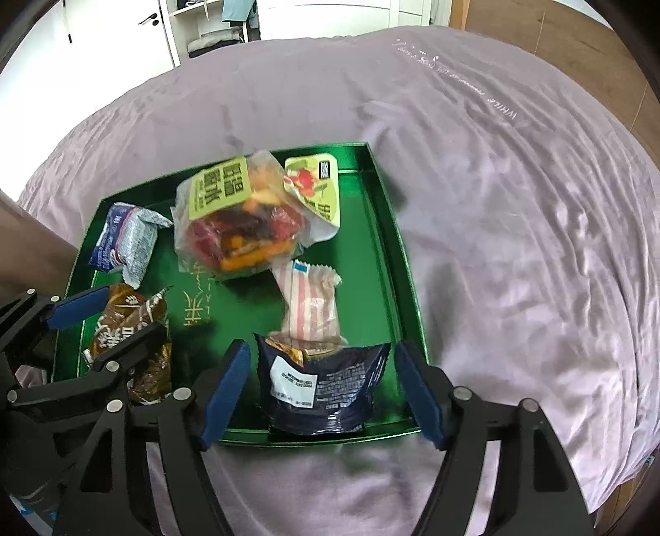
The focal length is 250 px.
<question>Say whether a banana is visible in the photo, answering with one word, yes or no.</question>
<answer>No</answer>
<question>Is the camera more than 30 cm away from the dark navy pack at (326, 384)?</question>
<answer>no</answer>
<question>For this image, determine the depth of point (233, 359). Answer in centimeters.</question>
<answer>10</answer>
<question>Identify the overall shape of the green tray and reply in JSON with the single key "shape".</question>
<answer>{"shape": "rectangular"}</answer>
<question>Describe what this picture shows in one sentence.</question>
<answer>Several packaged snacks sit in a shiny green tray on a surface covered with greyish-purple fabric, with black gripper fingers with blue pads in the foreground.</answer>
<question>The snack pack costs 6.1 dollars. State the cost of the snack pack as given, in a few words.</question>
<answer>6.1 dollars</answer>
